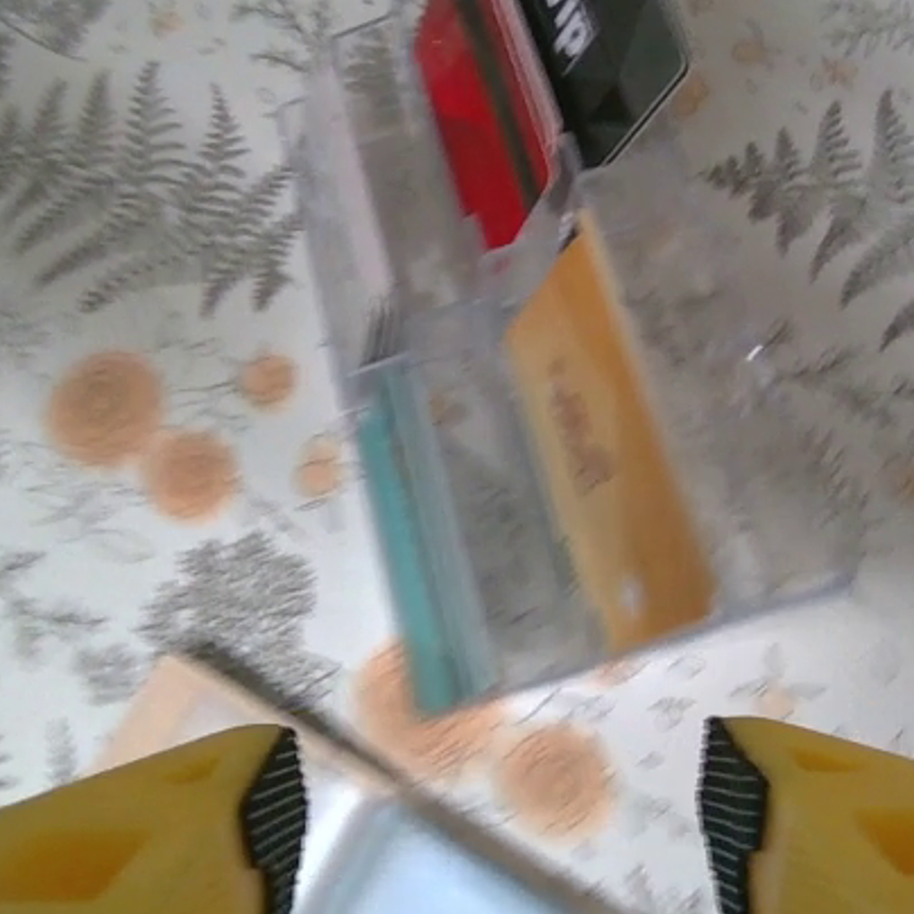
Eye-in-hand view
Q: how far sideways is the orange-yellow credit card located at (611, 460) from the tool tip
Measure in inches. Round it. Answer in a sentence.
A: The lateral shift required before the jaws line up with the orange-yellow credit card located at (611, 460) is 1 in to the right.
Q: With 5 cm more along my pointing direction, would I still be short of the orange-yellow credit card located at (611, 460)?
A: Yes.
